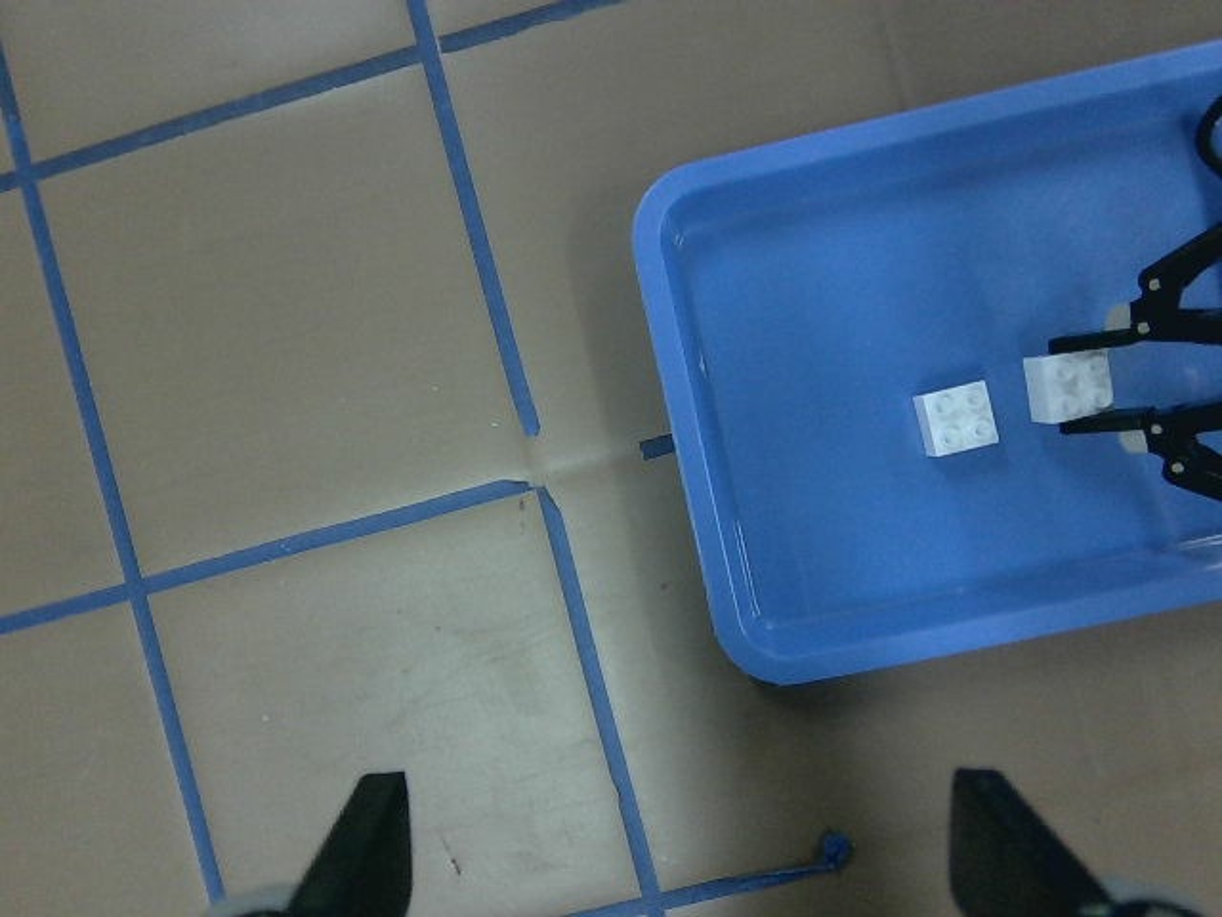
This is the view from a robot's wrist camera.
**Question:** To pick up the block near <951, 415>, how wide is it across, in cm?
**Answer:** 3.7cm.

